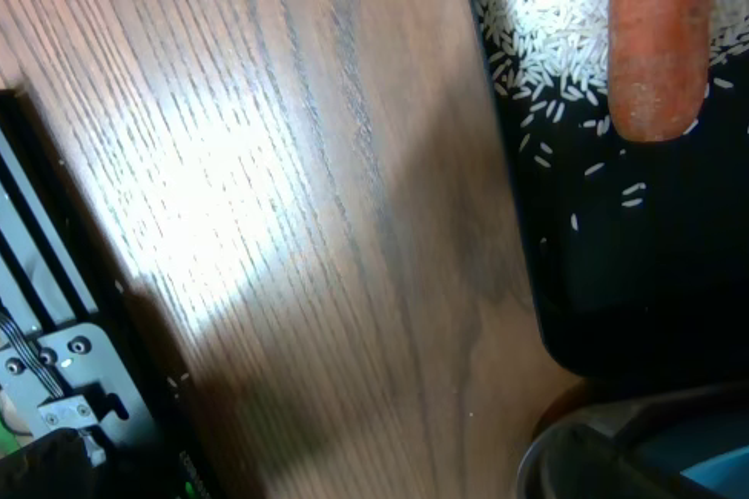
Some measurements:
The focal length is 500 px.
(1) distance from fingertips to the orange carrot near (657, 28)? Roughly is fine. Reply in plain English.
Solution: Measured at the fingertips, my distance to the orange carrot near (657, 28) is 17 centimeters.
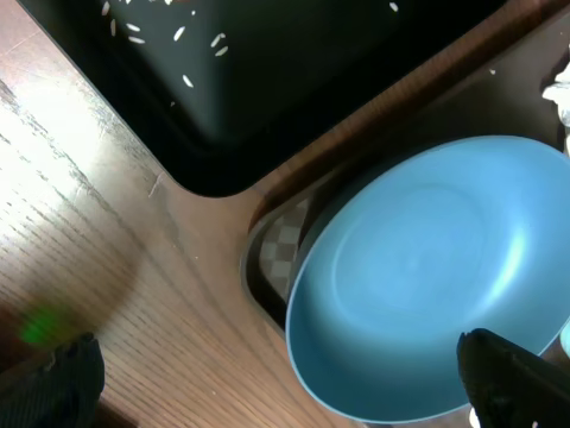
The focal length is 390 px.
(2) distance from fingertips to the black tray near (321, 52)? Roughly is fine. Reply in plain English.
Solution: Measured at the fingertips, my distance to the black tray near (321, 52) is 16 centimeters.
